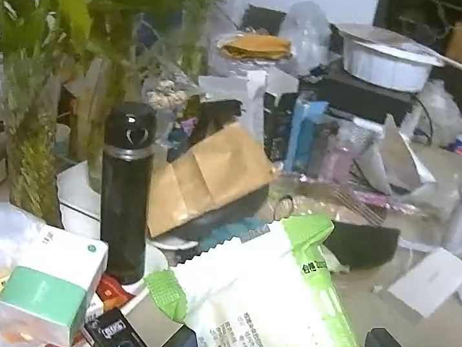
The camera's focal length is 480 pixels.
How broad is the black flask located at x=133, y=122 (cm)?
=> 5.6
